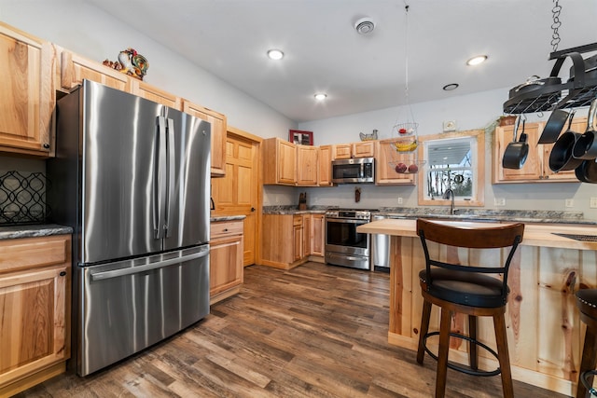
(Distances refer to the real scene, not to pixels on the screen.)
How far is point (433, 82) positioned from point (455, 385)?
3.55 m

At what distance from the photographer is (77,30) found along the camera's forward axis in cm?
202

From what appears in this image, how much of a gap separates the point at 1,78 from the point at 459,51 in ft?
12.8

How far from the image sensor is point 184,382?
1.46 m

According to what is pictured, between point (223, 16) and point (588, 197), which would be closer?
point (223, 16)

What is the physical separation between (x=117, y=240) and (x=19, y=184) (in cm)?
95

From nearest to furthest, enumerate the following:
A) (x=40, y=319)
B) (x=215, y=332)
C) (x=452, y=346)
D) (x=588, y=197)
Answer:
1. (x=40, y=319)
2. (x=452, y=346)
3. (x=215, y=332)
4. (x=588, y=197)

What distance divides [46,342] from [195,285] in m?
0.90

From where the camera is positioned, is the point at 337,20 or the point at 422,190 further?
the point at 422,190

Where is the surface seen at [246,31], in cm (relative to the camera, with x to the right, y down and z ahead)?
(-52, -169, 238)

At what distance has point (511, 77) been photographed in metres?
3.22

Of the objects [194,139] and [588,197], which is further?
[588,197]

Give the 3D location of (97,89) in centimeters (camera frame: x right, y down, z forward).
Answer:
(-125, -68, 147)

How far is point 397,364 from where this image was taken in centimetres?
162

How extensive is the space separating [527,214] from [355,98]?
3009 mm

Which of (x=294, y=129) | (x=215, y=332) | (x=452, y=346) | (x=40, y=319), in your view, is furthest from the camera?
(x=294, y=129)

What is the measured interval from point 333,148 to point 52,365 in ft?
13.8

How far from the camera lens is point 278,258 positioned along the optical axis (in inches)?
154

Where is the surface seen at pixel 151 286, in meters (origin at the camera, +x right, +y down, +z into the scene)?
(-1.08, 0.64, 1.74)

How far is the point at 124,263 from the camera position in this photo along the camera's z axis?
5.23 feet

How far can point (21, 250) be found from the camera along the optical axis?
4.33 ft

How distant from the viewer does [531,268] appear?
1.48m

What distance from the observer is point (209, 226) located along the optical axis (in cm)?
221
